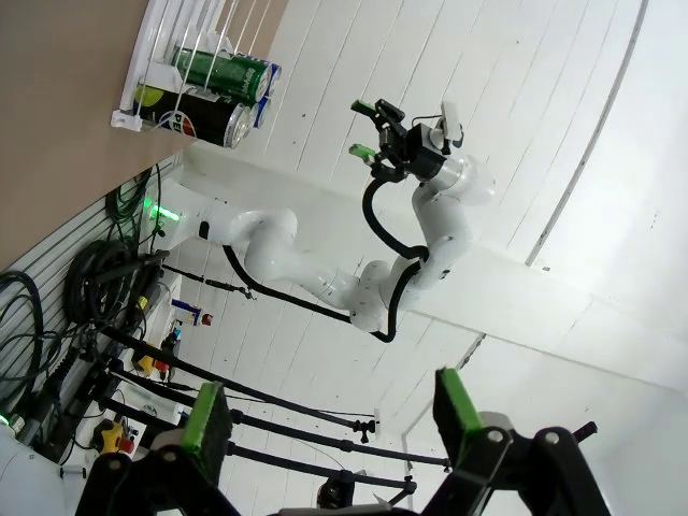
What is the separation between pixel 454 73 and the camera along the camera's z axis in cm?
186.2

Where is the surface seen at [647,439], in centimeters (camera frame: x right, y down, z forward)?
(369.6, 213.5, 326.2)

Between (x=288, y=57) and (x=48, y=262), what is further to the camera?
(x=288, y=57)

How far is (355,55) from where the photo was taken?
5.959 feet

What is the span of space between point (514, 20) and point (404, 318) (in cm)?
198.8

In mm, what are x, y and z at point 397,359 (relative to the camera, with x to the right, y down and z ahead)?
(405, 705, 2736)

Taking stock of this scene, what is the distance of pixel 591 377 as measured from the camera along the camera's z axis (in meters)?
2.908

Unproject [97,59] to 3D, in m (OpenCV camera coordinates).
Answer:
(-0.239, -0.198, 0.291)

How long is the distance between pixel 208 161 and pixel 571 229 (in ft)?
7.576

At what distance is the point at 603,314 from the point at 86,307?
321.4cm

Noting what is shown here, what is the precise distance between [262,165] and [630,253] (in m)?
2.642

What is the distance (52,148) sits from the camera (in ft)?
0.929

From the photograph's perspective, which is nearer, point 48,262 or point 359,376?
point 48,262

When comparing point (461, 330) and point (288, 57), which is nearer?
point (288, 57)

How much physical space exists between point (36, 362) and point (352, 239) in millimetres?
1870

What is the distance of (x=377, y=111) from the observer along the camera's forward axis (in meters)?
0.632

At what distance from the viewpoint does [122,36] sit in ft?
1.021

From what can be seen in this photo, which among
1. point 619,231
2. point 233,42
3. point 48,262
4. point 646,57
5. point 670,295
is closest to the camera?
point 48,262

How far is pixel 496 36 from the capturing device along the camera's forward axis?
1.755 meters

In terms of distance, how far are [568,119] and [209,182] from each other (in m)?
2.166

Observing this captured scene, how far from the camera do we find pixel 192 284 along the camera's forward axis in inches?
95.93

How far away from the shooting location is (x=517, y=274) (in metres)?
2.390

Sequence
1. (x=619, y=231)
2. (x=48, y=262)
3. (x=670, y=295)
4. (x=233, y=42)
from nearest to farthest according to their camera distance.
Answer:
(x=48, y=262) → (x=233, y=42) → (x=619, y=231) → (x=670, y=295)
